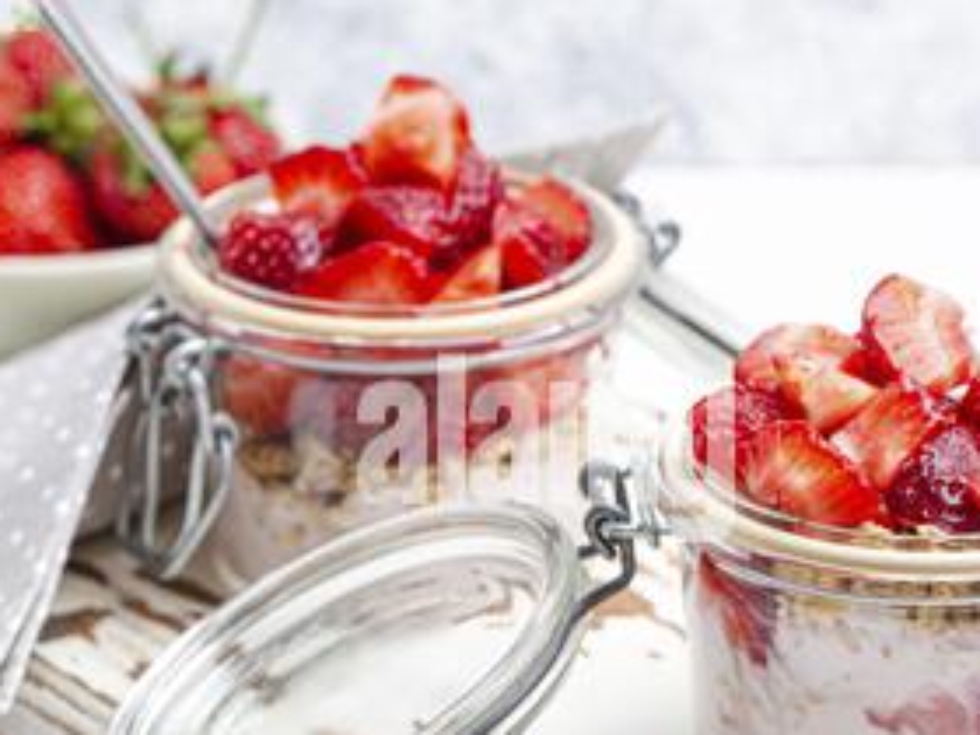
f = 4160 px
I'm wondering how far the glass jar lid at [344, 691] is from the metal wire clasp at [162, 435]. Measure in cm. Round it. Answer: It's about 14 cm.
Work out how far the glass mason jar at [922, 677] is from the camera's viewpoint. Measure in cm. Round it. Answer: Depth: 77 cm.
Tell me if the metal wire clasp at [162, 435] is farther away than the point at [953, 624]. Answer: Yes
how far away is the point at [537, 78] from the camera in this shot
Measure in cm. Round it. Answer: The depth is 141 cm.
